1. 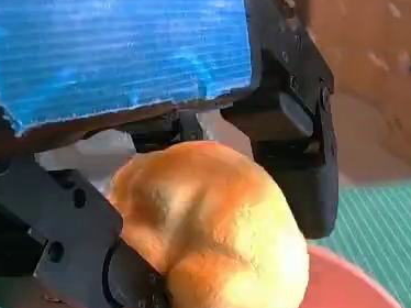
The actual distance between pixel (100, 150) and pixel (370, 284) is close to 814 mm.
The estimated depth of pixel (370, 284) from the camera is 224 mm.
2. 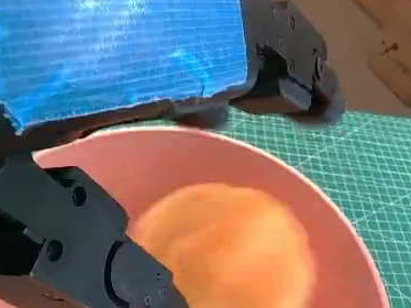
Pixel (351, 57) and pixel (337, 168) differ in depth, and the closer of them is pixel (337, 168).
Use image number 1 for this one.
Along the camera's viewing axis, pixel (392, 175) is 1665 mm out.
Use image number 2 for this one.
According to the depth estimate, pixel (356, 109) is 1600 mm from the camera.
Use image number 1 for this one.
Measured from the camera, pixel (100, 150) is 970 mm away.
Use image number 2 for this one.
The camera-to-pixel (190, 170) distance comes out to 253 mm.
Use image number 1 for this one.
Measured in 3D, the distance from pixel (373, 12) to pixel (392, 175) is 874 mm.
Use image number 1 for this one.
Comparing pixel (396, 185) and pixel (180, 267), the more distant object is pixel (396, 185).
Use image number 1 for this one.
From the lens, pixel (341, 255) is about 375 mm away.
